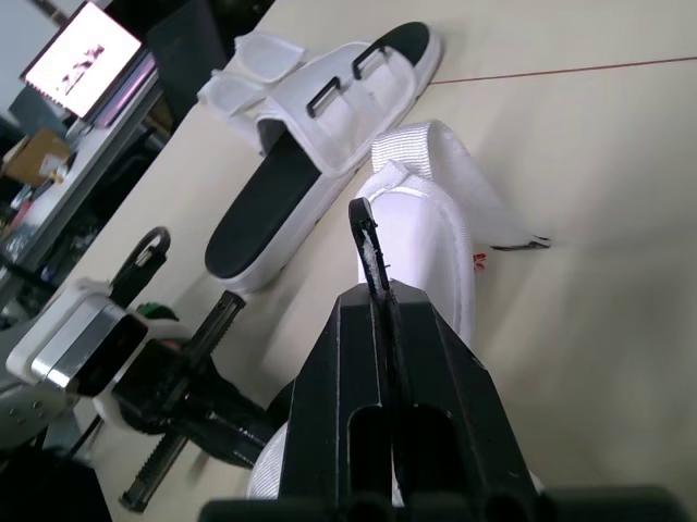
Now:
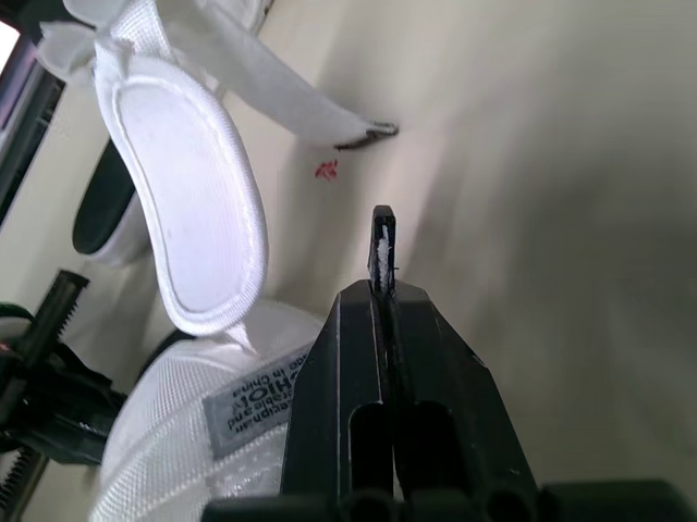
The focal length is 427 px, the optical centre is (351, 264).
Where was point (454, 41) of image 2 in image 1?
[609, 180]
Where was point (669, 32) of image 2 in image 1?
out of view
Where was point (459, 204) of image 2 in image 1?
[603, 324]
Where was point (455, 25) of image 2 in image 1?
[611, 166]
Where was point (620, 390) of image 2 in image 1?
out of view
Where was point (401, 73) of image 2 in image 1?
[553, 193]
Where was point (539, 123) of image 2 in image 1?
out of view
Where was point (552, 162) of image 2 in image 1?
out of view
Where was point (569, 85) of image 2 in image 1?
out of view
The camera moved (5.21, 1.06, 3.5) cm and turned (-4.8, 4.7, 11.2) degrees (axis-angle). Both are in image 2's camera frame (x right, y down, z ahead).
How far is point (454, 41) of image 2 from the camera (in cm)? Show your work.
Match in image 1: (609, 180)
Lens distortion: small
Corrected for the turn = (609, 180) rotated by (4.8, -4.7, -11.2) degrees = (545, 102)
Parallax in x = 545 - 454 = 91 px
Pixels from centre = 545 - 351 = 194 px
Depth = (focal length * move right - pixels from centre * move ahead) / parallax = (427 * 5.21 - 194 * 3.5) / 91 = (2224.67 - 679) / 91 = 1545.67 / 91 = 17.0 cm
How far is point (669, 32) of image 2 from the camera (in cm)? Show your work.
Match in image 1: out of view, so can't triangulate
Estimated depth ≈ 11.7 cm
